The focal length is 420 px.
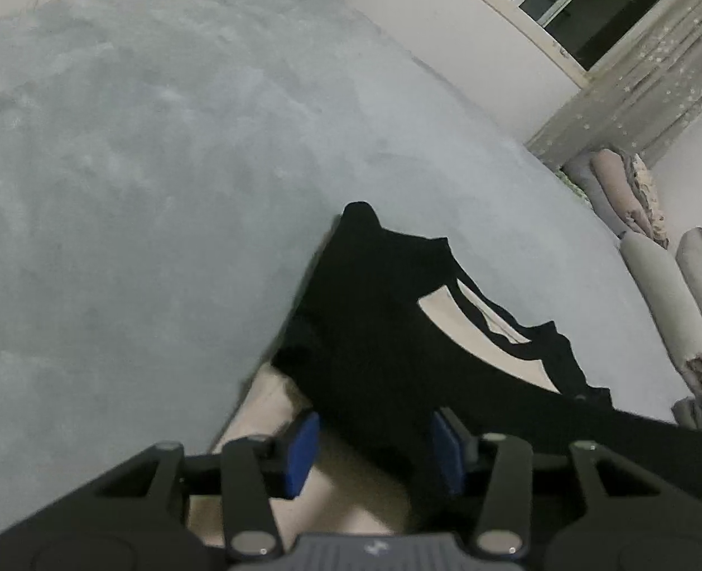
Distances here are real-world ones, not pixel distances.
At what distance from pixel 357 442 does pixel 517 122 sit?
2.503 metres

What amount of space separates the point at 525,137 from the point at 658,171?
3.077 feet

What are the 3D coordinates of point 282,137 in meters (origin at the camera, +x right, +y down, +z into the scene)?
(-0.058, -0.126, 0.334)

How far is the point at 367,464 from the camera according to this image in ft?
0.588

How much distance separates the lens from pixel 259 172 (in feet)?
0.922

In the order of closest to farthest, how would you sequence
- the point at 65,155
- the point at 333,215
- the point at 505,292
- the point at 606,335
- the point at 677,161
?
the point at 65,155 → the point at 333,215 → the point at 505,292 → the point at 606,335 → the point at 677,161

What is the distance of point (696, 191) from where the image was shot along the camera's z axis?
1758mm

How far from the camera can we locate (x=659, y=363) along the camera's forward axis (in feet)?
2.357

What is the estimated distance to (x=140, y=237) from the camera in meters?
0.188

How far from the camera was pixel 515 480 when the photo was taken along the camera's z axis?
7.3 centimetres

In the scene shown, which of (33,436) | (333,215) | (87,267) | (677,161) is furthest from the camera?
(677,161)

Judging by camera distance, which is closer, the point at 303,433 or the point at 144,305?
the point at 303,433

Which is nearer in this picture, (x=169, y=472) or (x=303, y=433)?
(x=169, y=472)

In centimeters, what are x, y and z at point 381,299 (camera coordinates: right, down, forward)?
(1.9, 0.8, 25.4)

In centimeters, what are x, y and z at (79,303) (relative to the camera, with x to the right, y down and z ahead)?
(-11.4, 0.5, 14.8)

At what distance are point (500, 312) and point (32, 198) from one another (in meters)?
0.358

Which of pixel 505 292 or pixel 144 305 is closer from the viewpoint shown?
pixel 144 305

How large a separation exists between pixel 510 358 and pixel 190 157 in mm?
280

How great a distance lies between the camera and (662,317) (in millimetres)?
947

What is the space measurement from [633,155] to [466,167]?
1.998 metres

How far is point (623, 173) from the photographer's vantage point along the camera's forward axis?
1.829 m

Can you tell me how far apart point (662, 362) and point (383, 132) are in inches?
31.29

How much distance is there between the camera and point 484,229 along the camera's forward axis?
1.591ft
